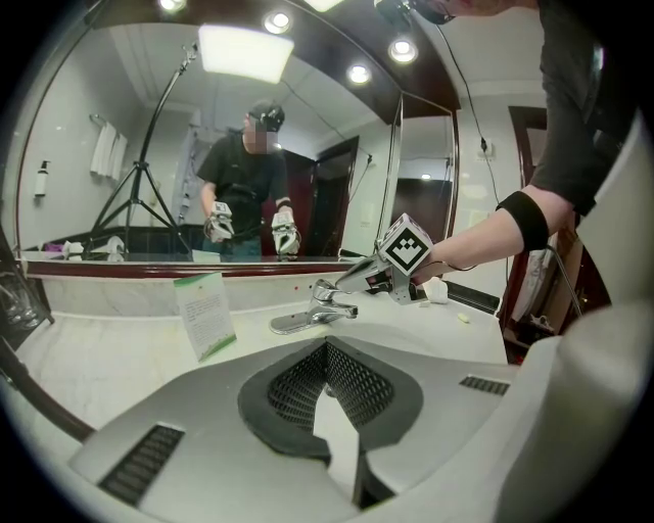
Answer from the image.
How far does the chrome metal faucet lever at pixel 330,299 lie from the point of view of this shot?
A. 22.1 cm B. 121.2 cm C. 68.7 cm D. 38.9 cm
D
How far does pixel 422,289 lie from the point of view of this shot?
A. 28.8 cm B. 159.5 cm C. 90.1 cm D. 50.9 cm
A
How far does pixel 306,179 lie from the point of view of this shot?
A. 350.5 cm B. 175.9 cm C. 88.3 cm
B
How far does pixel 335,168 lie from the point of view of this shot?
A. 73.0 cm B. 144.7 cm
B
How far does pixel 288,380 lie from the point of view of this shot?
A. 6.6 cm B. 1.6 cm C. 3.2 cm
A
How far does pixel 215,283 lie from the point of view of this shot?
A. 12.3 cm B. 8.5 cm C. 17.6 cm D. 25.3 cm
D
Which sits closer to the camera, pixel 321,142 or pixel 285,338, in this frame?
A. pixel 321,142 B. pixel 285,338
B
Estimate the distance that separates pixel 306,179 and the chrome metal faucet lever at pixel 330,299.
A. 176.0 cm B. 64.3 cm C. 106.4 cm
A
